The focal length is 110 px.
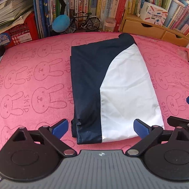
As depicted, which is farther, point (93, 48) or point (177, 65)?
point (177, 65)

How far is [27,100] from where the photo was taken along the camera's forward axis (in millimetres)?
269

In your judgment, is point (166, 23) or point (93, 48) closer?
point (93, 48)

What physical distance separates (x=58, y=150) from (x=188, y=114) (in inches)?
17.56

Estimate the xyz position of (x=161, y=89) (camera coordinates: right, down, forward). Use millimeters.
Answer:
(233, -19, 325)

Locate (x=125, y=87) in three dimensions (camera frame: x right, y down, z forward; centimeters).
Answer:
(7.4, -1.7, 25.0)

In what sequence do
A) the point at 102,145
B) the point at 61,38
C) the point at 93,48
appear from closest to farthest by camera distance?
the point at 102,145 < the point at 93,48 < the point at 61,38

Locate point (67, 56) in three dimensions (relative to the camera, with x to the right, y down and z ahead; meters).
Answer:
(-0.096, -0.131, 0.349)

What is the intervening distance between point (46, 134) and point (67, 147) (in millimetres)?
27

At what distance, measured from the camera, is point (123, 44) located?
30.8 cm

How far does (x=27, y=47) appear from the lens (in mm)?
363

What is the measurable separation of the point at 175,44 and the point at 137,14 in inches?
12.24

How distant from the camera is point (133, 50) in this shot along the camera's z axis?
0.999 feet

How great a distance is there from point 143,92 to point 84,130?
0.167 meters

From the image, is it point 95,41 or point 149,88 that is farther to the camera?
point 95,41

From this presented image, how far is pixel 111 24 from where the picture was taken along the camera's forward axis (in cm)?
39.1

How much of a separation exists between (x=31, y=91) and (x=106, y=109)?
0.223 m

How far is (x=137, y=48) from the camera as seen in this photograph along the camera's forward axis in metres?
0.317

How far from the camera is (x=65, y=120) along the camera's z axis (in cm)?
13.2

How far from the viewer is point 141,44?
417 mm

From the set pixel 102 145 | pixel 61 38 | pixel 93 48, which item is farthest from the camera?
pixel 61 38

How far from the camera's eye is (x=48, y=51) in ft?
1.168

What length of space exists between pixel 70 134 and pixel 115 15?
482 mm
